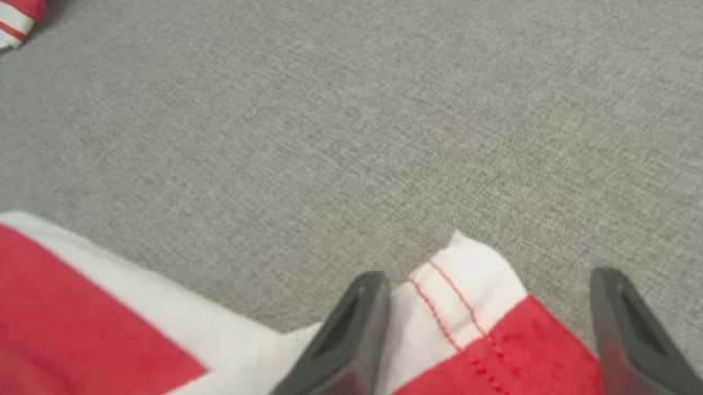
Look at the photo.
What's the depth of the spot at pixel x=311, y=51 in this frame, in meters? 0.220 meters
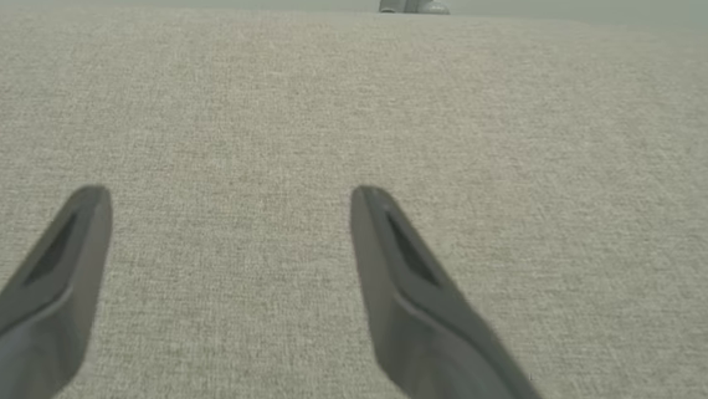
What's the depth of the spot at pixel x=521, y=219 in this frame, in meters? 0.264 meters
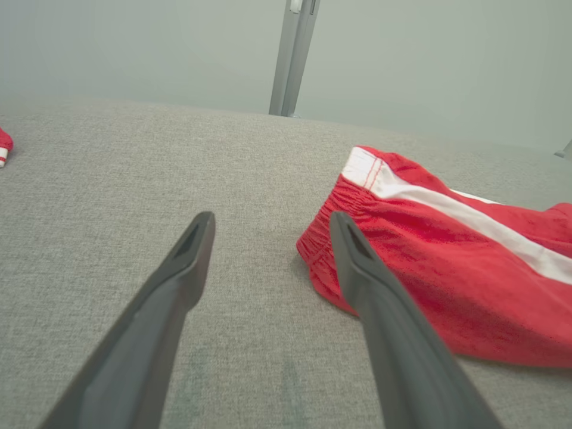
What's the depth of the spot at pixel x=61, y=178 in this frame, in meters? 0.215 meters
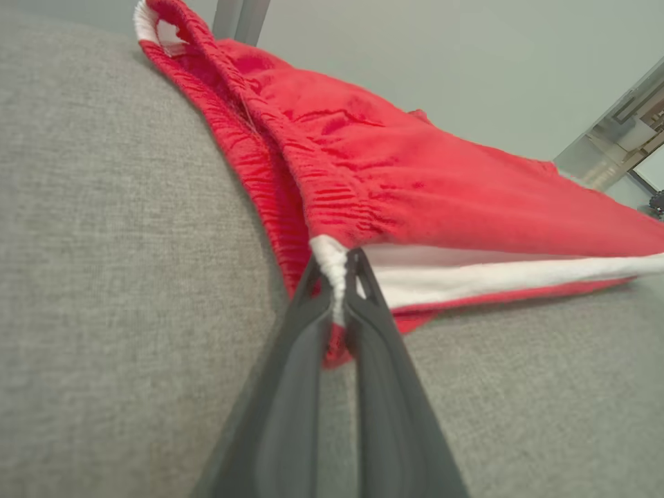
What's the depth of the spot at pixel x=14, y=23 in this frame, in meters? 0.123 meters
